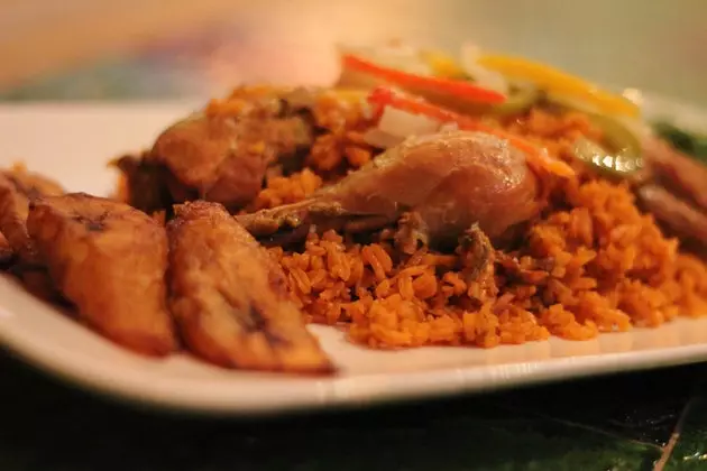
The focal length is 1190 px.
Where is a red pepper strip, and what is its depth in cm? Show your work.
Position in the image: (467, 125)
Endpoints: (373, 91), (572, 169)
Span in the image = sqrt((572 - 373)^2 + (169 - 91)^2) = 214 px
Real span: about 8.5 cm
Distance from the camera = focal length * real span / span in the image = 1190 * 8.5 / 214 = 47.3 cm
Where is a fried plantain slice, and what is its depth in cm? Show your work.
Position in the image: (235, 297)
Endpoints: (176, 205), (293, 371)
Span in the image = sqrt((293 - 176)^2 + (371 - 205)^2) = 203 px
Real span: about 6.1 cm
Distance from the camera = focal length * real span / span in the image = 1190 * 6.1 / 203 = 35.8 cm
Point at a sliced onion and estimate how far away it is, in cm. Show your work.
Position in the image: (392, 56)
Endpoints: (339, 46), (429, 65)
Span in the image = sqrt((429 - 339)^2 + (65 - 46)^2) = 92 px
Real span: about 4.0 cm
Distance from the camera = focal length * real span / span in the image = 1190 * 4.0 / 92 = 51.7 cm
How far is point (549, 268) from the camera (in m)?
0.442
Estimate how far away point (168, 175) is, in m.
0.456
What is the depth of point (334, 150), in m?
0.470
